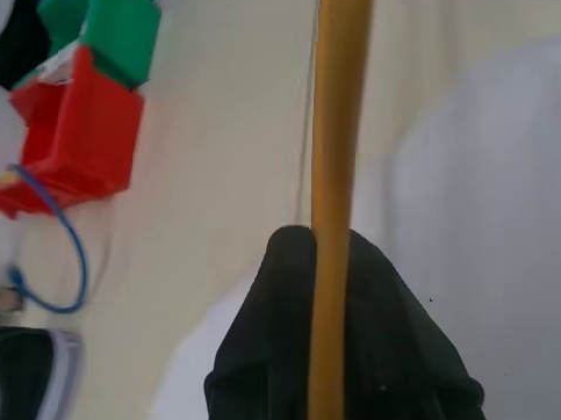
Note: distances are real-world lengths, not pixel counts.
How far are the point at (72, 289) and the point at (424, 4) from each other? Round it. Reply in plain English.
The point at (72, 289) and the point at (424, 4) are 0.40 m apart.
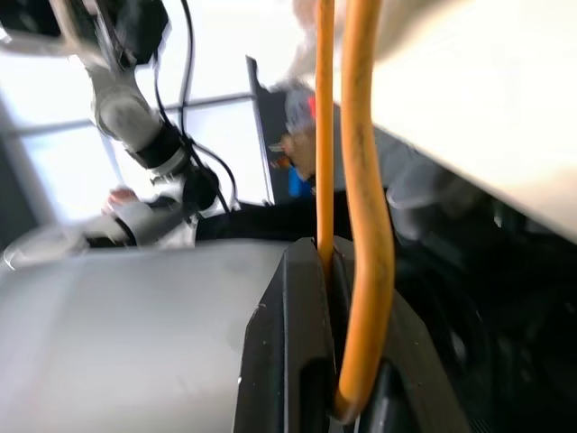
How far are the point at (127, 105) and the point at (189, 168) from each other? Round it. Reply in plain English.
The point at (127, 105) and the point at (189, 168) are 0.09 m apart.
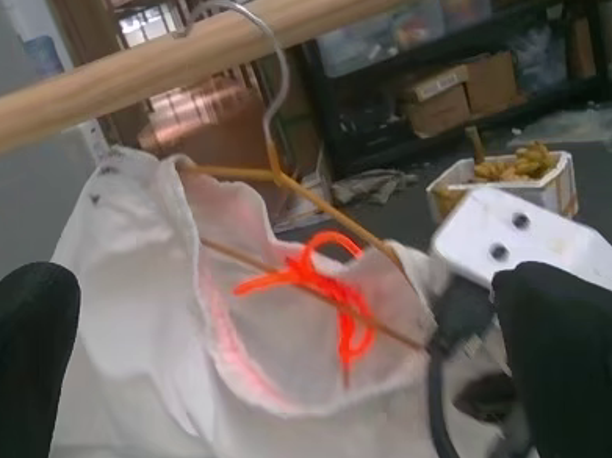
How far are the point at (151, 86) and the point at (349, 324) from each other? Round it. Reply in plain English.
The point at (151, 86) and the point at (349, 324) are 0.16 m apart.
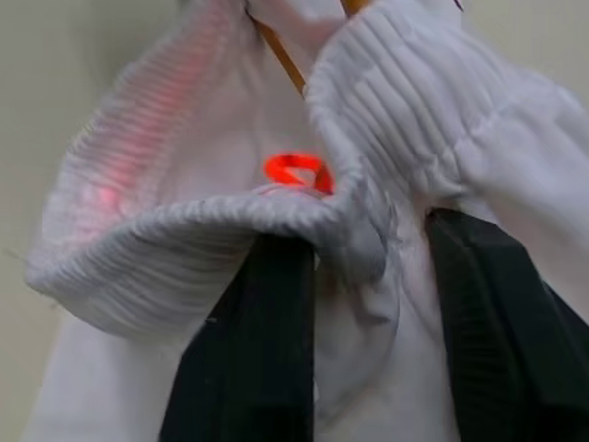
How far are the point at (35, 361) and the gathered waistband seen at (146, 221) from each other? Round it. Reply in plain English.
The point at (35, 361) and the gathered waistband seen at (146, 221) are 0.16 m apart.
